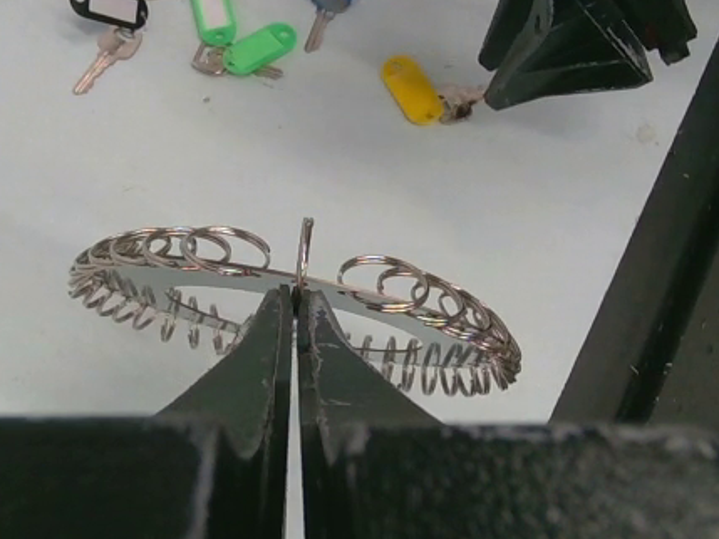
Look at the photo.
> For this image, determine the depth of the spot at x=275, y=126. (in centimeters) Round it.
37 centimeters.
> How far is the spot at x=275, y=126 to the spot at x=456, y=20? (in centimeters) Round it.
13 centimeters.
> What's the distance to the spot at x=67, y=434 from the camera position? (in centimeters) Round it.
3 centimeters.
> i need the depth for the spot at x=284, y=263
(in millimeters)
352 millimeters.
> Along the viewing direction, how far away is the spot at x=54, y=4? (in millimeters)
381 millimeters.
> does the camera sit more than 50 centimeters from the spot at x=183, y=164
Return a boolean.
False
